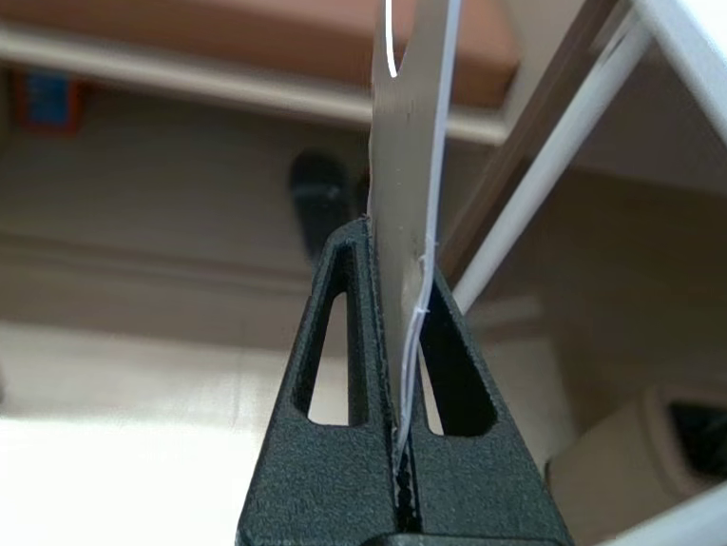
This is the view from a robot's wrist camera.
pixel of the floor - (104, 463)
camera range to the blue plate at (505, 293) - blue plate not visible
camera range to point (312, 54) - 82.1 cm
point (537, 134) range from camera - 87.4 cm
